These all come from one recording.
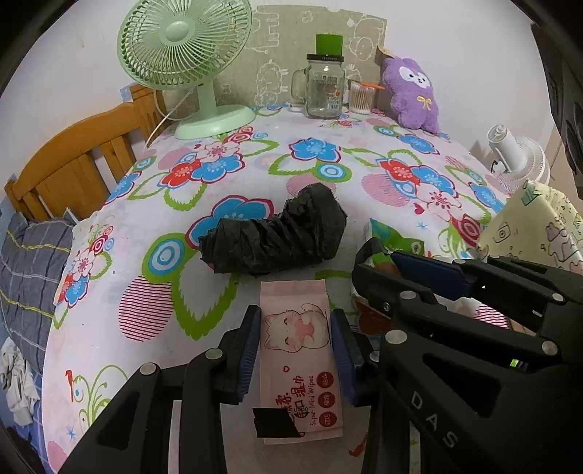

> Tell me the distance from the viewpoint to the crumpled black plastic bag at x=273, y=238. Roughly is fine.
approx. 15 centimetres
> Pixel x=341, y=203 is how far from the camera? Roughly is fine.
approx. 22 centimetres
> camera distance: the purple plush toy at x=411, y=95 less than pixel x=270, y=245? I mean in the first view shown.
no
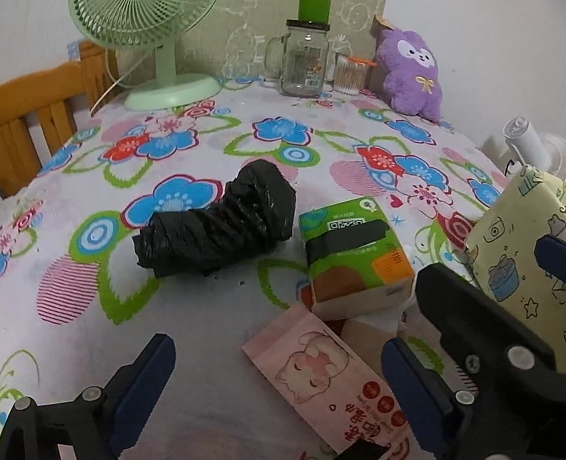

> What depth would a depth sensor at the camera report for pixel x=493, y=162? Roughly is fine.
approx. 73 centimetres
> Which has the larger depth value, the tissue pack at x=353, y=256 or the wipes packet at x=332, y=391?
the tissue pack
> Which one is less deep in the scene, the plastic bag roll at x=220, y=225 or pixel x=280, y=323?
pixel x=280, y=323
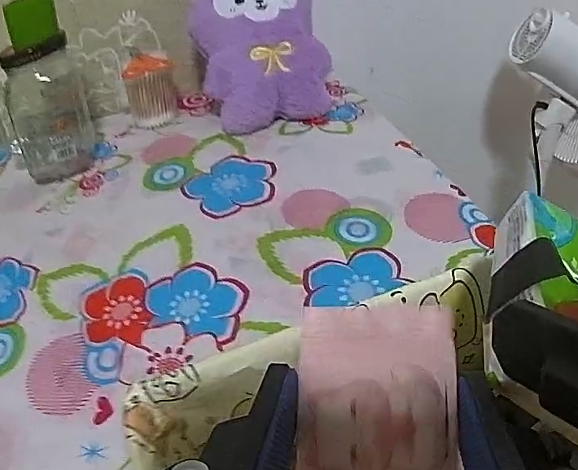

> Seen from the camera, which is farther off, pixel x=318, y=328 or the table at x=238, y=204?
the table at x=238, y=204
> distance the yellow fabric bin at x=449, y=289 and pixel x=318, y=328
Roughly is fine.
approx. 8 centimetres
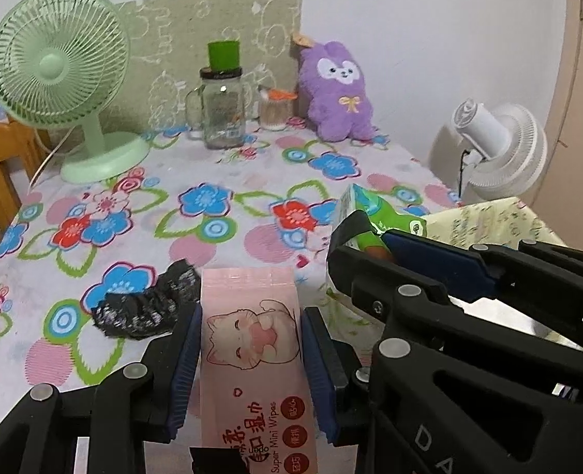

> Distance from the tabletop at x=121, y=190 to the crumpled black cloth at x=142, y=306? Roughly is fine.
approx. 26 centimetres
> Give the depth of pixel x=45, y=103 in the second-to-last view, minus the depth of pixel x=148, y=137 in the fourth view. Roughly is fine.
-14 centimetres
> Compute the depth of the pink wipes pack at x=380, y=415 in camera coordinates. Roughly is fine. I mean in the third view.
approx. 11 centimetres
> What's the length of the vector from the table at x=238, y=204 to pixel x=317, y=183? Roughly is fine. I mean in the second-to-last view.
approx. 7 centimetres
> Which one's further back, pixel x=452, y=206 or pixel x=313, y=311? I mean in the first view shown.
pixel x=452, y=206
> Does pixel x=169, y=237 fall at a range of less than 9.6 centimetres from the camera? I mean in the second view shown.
no
